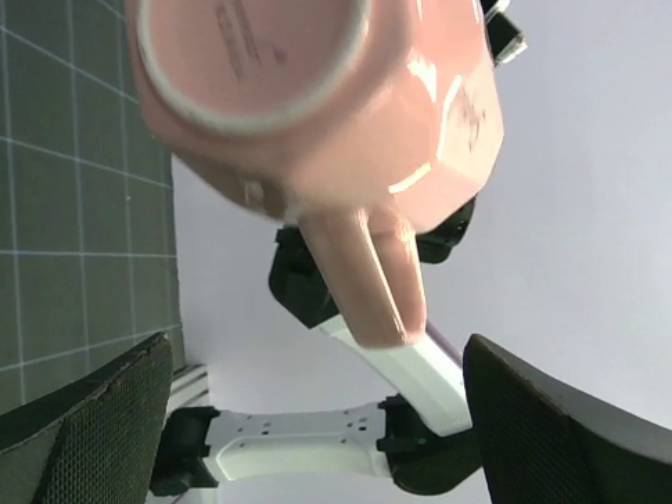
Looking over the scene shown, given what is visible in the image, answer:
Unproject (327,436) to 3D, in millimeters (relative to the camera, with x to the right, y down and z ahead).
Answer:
(-8, 184, 535)

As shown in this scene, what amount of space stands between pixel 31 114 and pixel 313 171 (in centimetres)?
55.8

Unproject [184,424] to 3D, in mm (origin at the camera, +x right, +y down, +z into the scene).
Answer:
(-168, 192, 594)

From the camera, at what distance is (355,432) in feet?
1.745

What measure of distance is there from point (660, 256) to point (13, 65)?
857 millimetres

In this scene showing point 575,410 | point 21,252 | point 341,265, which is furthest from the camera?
point 21,252

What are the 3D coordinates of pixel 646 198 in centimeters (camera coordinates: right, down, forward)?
(45.4, -7.8, 79.8)

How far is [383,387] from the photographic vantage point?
34.48 inches

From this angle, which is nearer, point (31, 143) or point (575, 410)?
point (575, 410)

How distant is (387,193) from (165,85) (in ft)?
0.164

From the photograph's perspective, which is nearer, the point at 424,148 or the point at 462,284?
the point at 424,148

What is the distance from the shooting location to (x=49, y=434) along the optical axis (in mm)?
76

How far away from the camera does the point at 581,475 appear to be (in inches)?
2.87

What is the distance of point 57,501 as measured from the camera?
7.4cm

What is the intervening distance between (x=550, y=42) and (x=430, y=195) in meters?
0.804

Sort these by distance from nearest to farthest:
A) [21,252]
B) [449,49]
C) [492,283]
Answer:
1. [449,49]
2. [21,252]
3. [492,283]

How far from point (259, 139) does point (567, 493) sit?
0.077m

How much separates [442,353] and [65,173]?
1.482ft

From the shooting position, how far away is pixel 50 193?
1.882ft

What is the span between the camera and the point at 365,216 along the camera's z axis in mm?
124

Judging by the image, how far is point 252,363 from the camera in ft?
3.030

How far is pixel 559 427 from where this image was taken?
81mm

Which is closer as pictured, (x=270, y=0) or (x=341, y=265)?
(x=270, y=0)
